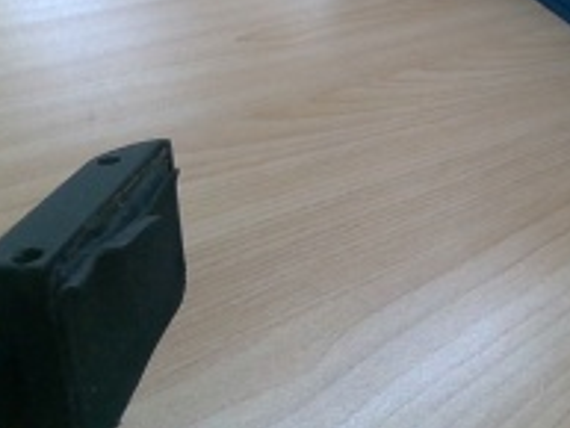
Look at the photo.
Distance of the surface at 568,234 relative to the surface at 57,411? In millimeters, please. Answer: They're about 214 millimeters apart.
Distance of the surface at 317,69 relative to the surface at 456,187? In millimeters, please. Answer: They're about 91 millimeters apart.
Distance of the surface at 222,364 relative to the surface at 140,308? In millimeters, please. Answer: They're about 111 millimeters apart.
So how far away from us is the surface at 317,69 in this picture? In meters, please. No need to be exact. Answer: Approximately 0.30 meters.
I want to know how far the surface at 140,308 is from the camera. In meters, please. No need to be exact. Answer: Roughly 0.09 meters.
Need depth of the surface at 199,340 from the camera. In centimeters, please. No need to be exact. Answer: Approximately 20 centimeters.
